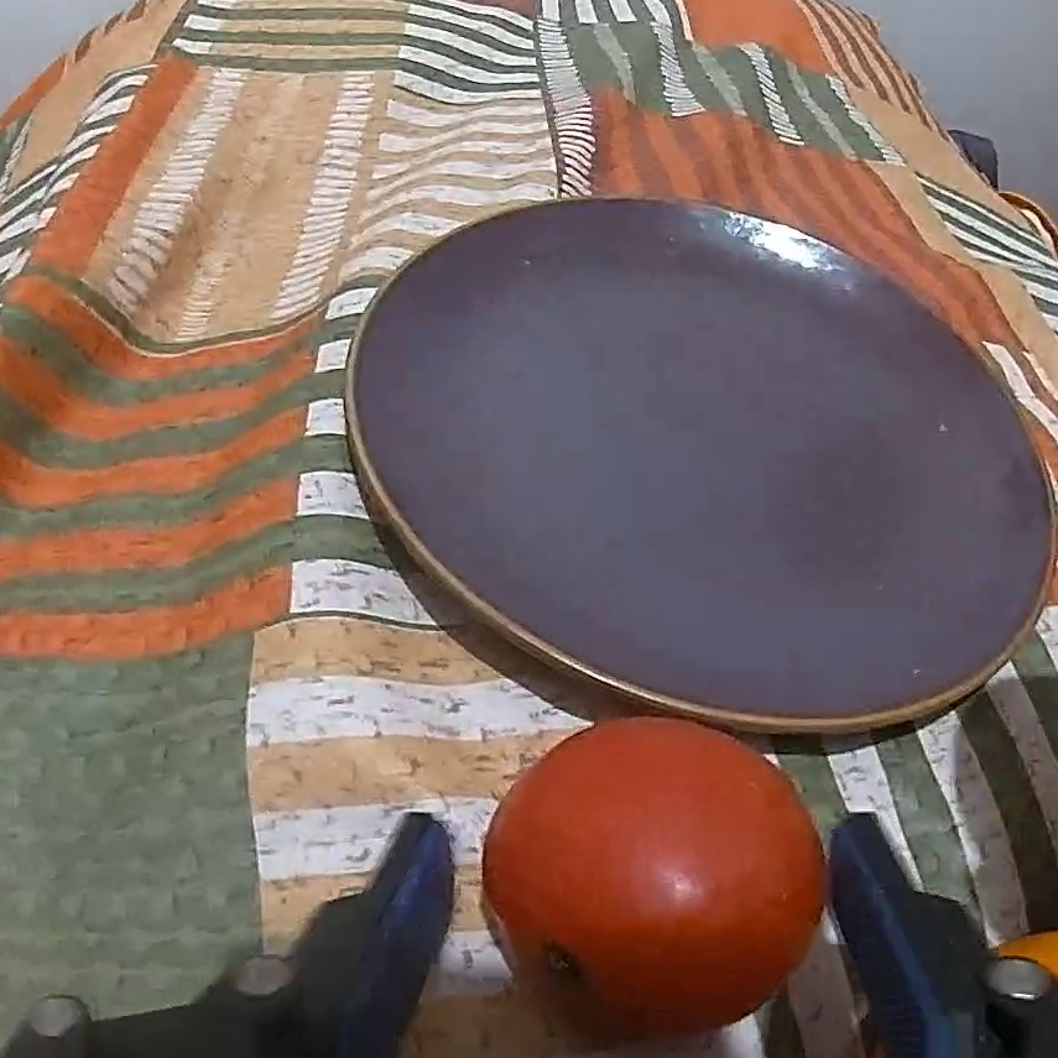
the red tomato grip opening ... 0.048 meters
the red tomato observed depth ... 0.093 meters
